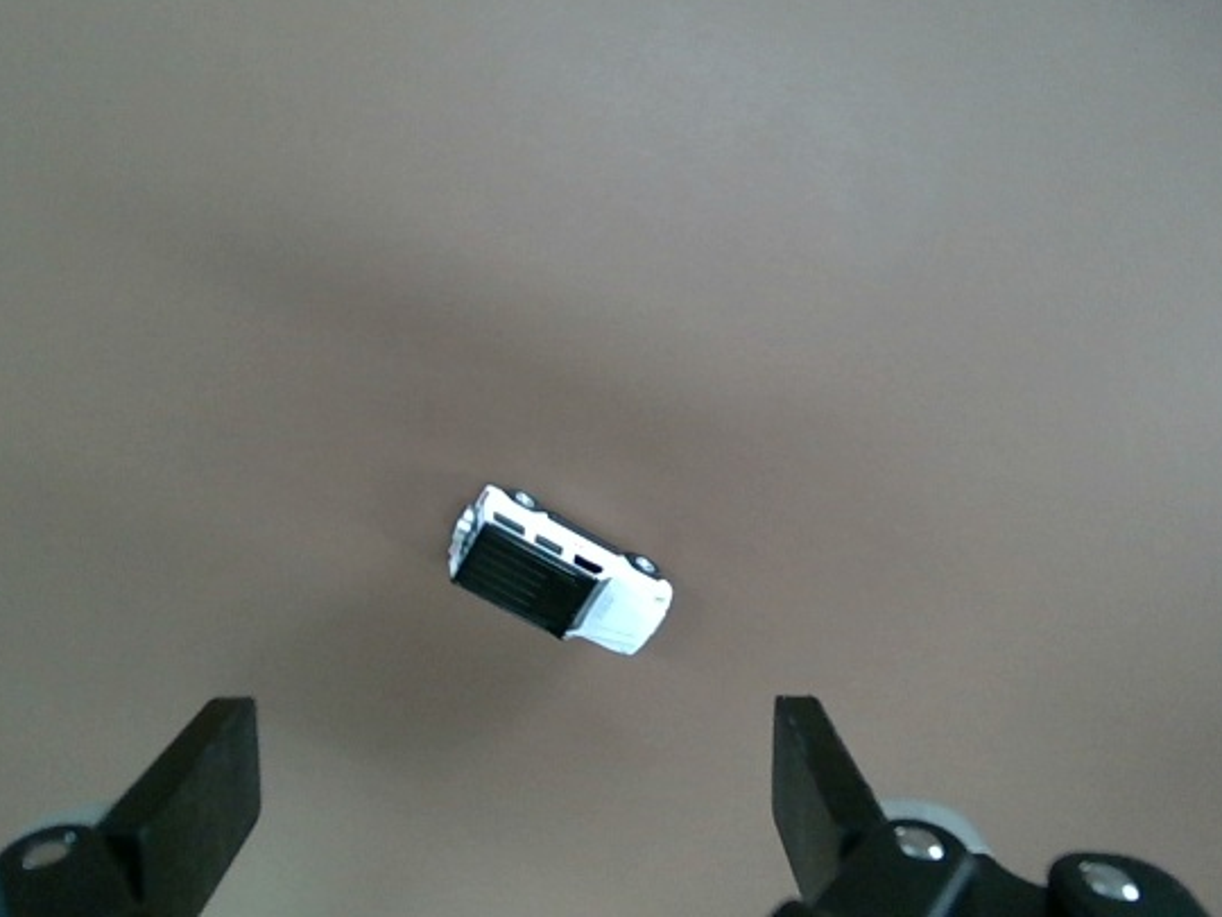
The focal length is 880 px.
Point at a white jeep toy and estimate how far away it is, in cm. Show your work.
Position in the image: (517, 555)
Edge pixels: (460, 521), (655, 626)
Size in pixels = √((655 − 460)² + (626 − 521)²) = 221 px
Real size ≈ 12.7 cm
Distance from the camera = focal length × real size / size in pixels = 880 × 12.7 / 221 = 50.6 cm
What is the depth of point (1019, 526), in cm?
51.3
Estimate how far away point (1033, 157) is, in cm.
46.8
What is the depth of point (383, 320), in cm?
49.4
